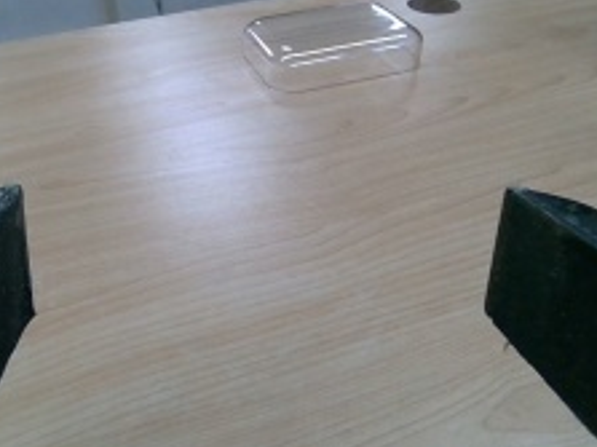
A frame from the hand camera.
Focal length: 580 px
Prompt: Tell me if the point at column 287, row 228 is beyond 70 centimetres from the camera. Write 1 for yes and 0 for no.
Response: 0

Prompt: I want to know how far the point at column 408, row 394 is from the camera.
Response: About 26.4 centimetres.

Prompt: Let me know the depth of the point at column 228, row 287.
Response: About 30.6 centimetres.

Prompt: For the log: distance between the point at column 228, row 287 and the point at column 509, row 49?
Response: About 34.5 centimetres.

Prompt: Which one is closer to the lens, the point at column 509, row 49 or the point at column 333, row 156, in this image?
Response: The point at column 333, row 156.

Prompt: Depth of the point at column 194, row 52 from the viewer?
Response: About 51.8 centimetres.

Prompt: Is the separation between the point at column 424, row 159 and the camera under 26 centimetres? Write 1 for yes and 0 for no.
Response: 0

